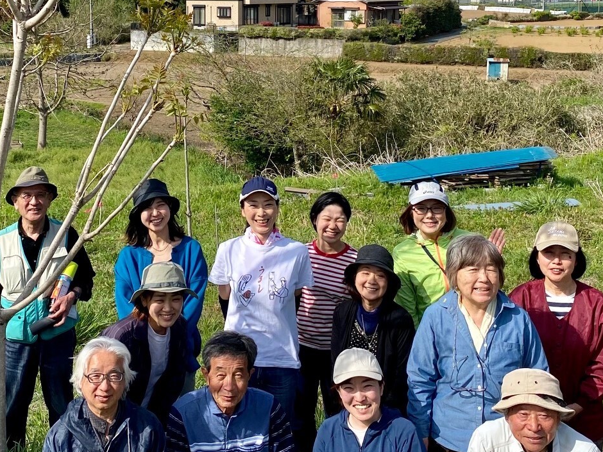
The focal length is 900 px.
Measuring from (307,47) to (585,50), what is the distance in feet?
39.3

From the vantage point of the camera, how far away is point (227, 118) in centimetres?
1687

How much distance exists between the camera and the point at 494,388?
12.0 ft

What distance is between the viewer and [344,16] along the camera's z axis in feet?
181

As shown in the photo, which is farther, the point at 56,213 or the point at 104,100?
the point at 104,100

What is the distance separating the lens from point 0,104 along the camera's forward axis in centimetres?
2462

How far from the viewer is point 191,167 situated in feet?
52.2

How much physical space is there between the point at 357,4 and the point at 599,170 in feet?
140

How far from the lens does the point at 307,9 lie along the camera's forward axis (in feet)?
193

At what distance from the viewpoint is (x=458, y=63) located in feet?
109

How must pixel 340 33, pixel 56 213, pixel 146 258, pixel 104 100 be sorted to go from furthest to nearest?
pixel 340 33, pixel 104 100, pixel 56 213, pixel 146 258

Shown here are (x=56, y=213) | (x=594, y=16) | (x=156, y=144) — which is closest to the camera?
(x=56, y=213)

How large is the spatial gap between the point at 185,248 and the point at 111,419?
1354 mm

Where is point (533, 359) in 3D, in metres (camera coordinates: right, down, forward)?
(0.90, 0.52, 3.65)

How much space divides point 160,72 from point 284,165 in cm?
1406

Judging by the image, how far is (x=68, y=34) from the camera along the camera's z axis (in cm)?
2444

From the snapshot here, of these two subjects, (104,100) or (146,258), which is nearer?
(146,258)

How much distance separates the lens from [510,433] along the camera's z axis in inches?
129

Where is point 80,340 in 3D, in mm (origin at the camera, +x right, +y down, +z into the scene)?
(-1574, 818, 6380)

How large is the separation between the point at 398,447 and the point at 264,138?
13.4m

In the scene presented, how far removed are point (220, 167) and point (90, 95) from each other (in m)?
14.6

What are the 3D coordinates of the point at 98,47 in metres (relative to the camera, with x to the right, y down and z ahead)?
(-6.71, -5.90, 29.19)

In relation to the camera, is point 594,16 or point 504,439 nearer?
point 504,439
